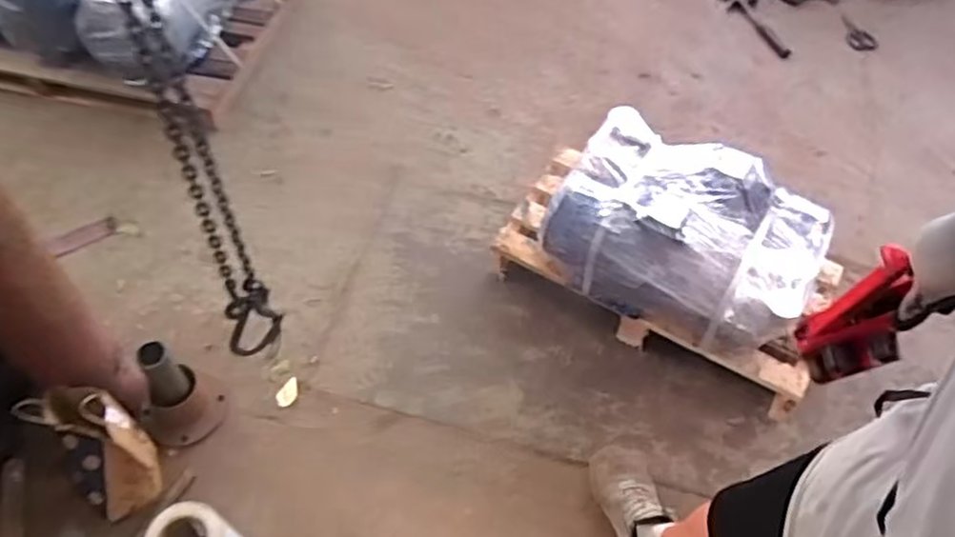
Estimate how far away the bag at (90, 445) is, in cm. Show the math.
Opposite edges: (50, 390), (149, 504)
Real size: about 28.3 cm
Size in pixels = sqrt((149 - 50)^2 + (504 - 390)^2) = 151 px
Focal length: about 710 px
Distance from the camera = focal length * real size / size in pixels = 710 * 28.3 / 151 = 133.1 cm
